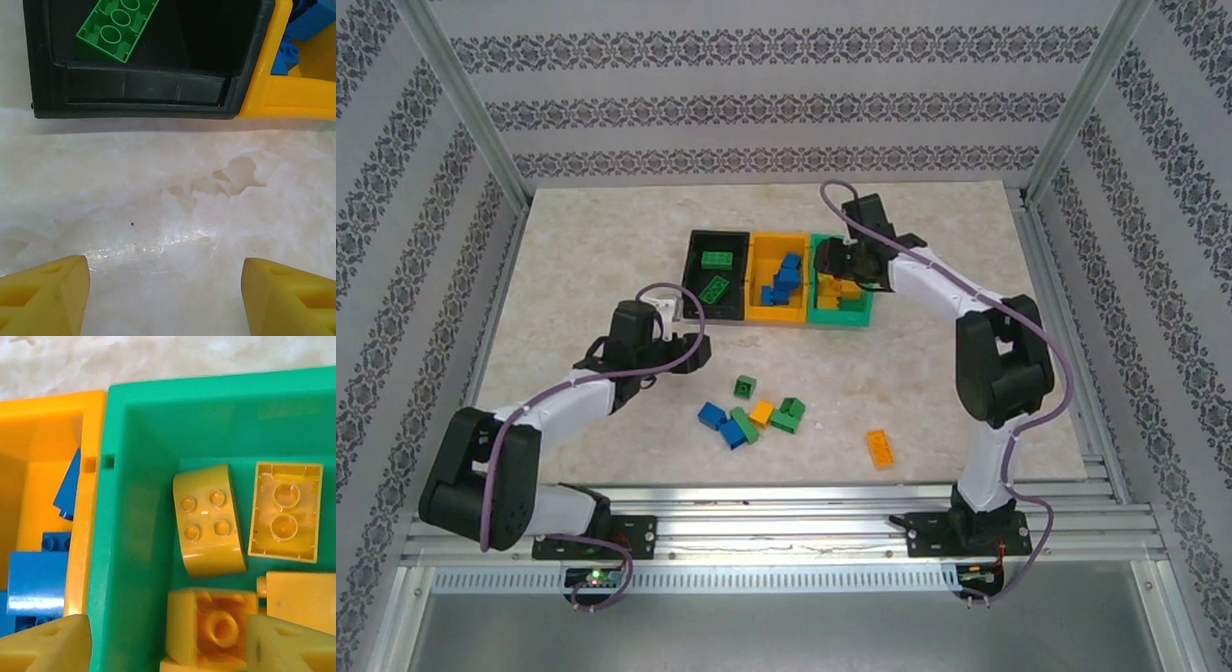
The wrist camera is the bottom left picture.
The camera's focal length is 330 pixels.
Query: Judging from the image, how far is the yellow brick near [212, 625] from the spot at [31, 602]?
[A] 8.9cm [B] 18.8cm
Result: A
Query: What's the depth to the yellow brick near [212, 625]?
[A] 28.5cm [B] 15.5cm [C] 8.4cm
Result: B
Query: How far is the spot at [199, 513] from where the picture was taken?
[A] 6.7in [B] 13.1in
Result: A
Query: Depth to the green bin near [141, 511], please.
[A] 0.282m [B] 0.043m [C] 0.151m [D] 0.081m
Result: C
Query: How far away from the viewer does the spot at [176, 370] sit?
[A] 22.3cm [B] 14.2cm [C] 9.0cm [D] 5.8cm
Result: A
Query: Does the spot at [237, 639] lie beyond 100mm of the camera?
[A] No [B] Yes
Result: B
